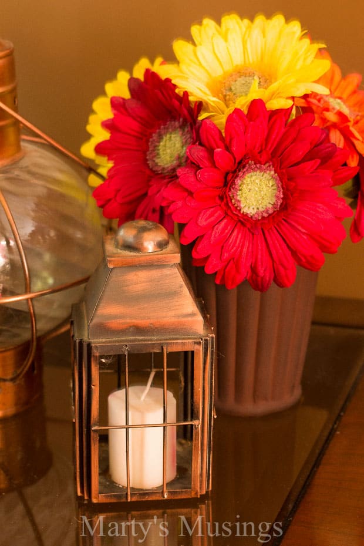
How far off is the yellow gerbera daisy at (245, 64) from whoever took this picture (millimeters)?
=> 646 millimeters
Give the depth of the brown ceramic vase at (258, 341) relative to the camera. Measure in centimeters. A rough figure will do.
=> 68 centimeters
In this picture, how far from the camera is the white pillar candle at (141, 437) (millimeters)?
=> 611 millimeters
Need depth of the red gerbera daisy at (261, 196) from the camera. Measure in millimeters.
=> 610 millimeters
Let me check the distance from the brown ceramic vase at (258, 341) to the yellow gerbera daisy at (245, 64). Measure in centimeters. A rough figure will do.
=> 17 centimeters
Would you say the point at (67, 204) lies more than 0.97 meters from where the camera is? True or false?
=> false
